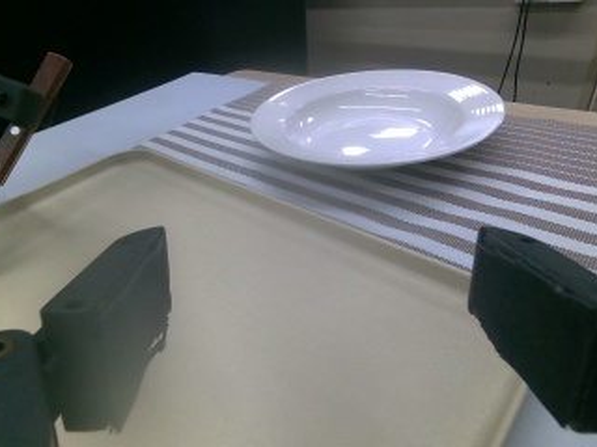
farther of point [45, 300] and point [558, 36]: Point [558, 36]
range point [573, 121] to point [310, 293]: 35 centimeters
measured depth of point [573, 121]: 41 centimeters
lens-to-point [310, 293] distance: 23 centimeters
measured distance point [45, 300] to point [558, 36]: 150 centimeters
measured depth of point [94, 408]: 7 centimeters
